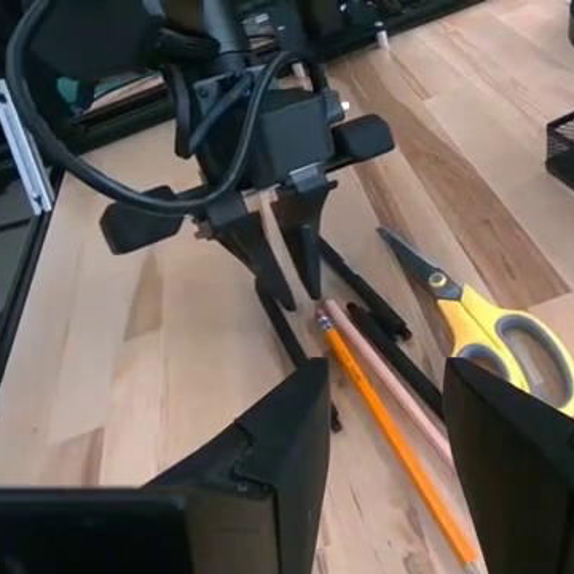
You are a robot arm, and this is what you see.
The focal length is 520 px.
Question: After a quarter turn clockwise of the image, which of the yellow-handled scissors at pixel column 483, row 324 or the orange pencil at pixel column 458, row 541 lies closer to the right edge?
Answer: the yellow-handled scissors

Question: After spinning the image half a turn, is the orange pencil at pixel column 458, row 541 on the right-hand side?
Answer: no

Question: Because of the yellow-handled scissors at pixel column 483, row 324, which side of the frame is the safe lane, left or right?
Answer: left

